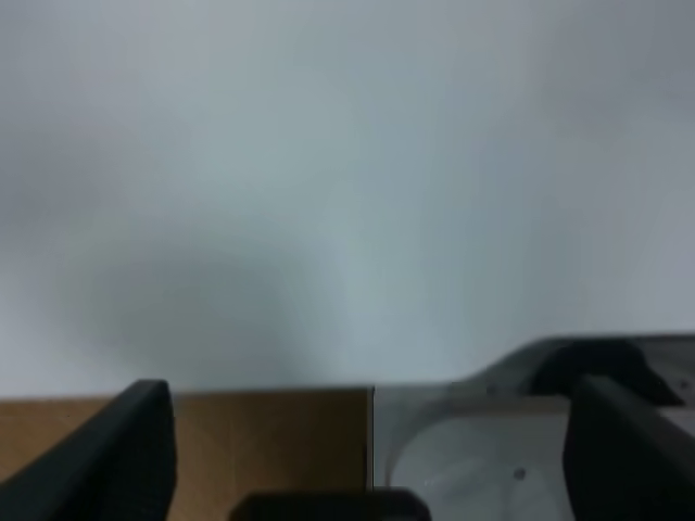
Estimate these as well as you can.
What's the distance to pixel (162, 17) from the camera position? [centimeters] Answer: 31.2 cm
how about pixel (118, 479), is it farther than 4.5 cm from the camera
True or false? Answer: True
Distance, pixel (118, 479) to pixel (156, 60)? [centimeters] Answer: 26.0 cm
What's the as-the-crow-flies distance from pixel (647, 122) to pixel (162, 17)? [centimeters] Answer: 23.9 cm
From the camera's point of view, is pixel (86, 109) more than 80 cm away? True or false? Answer: False
distance from pixel (641, 191) to pixel (86, 109)? [centimeters] Answer: 27.7 cm
please estimate depth for pixel (578, 199)
[centimeters] Answer: 33.5 cm
Estimate the camera's range to pixel (647, 122). [centimeters] Answer: 32.7 cm
